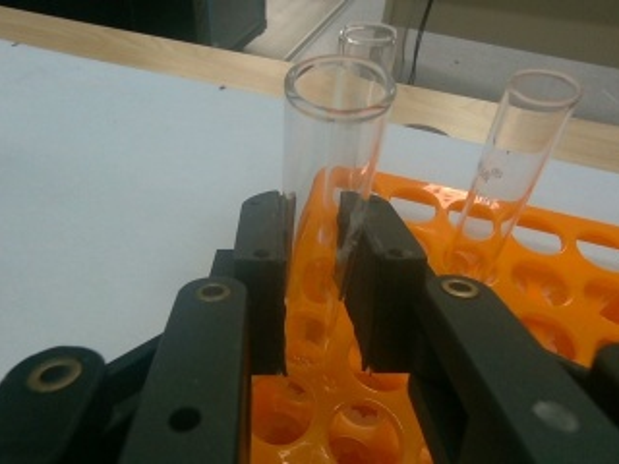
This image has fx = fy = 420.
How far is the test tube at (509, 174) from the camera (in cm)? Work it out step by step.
Actual size ≈ 1.4 cm
Opposite edges: (479, 160), (532, 185)
Size in the image = √((532 - 479)² + (185 - 160)²) = 59 px
Distance from the camera = focal length × actual size / size in the image = 420 × 1.4 / 59 = 10.0 cm
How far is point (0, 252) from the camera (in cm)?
20.3
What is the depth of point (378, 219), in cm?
9.0
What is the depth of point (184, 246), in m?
0.21
